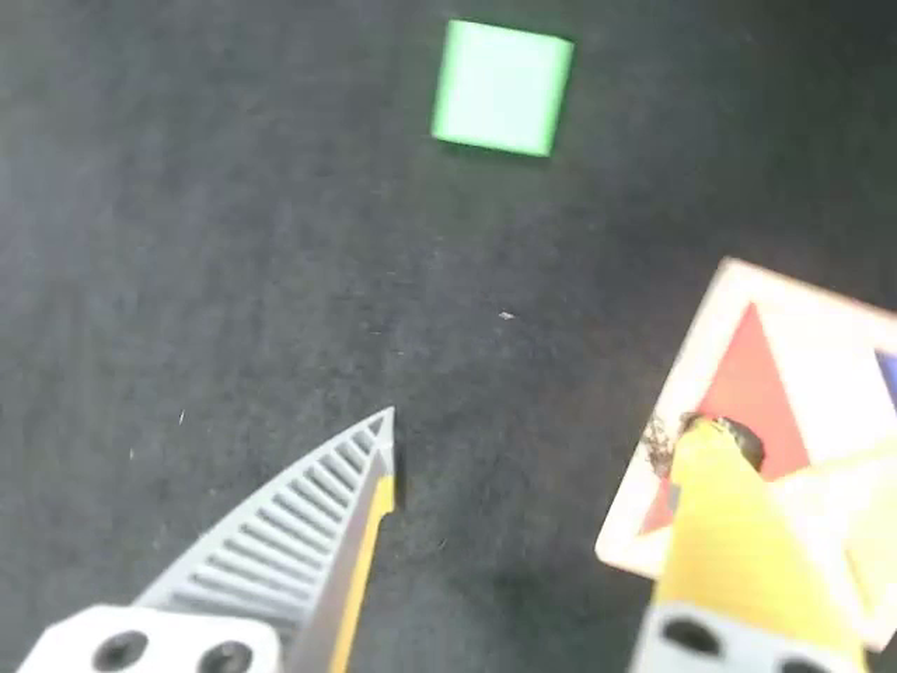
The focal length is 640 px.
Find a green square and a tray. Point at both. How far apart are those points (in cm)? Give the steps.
Green square: at (503, 87), depth ≈ 19.4 cm
Tray: at (659, 478), depth ≈ 23.3 cm
Difference in the image plane ≈ 14.2 cm
Depth difference = 23.3 - 19.4 = 3.9 cm
Straight-line distance = sqrt(difference in the image plane^2 + depth difference^2) = sqrt(14.2^2 + 3.9^2) = 14.7 cm
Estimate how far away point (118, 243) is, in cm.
21.6
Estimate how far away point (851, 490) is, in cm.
23.0
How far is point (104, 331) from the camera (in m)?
0.22
